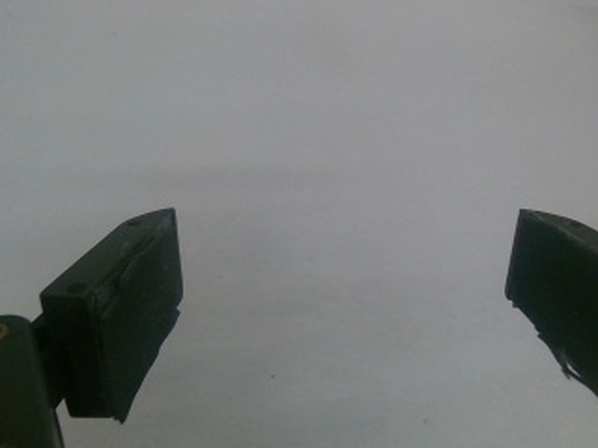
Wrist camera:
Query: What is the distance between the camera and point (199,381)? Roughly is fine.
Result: 13cm
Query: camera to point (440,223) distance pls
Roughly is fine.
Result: 19cm
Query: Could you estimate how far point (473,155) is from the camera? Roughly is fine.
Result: 22cm
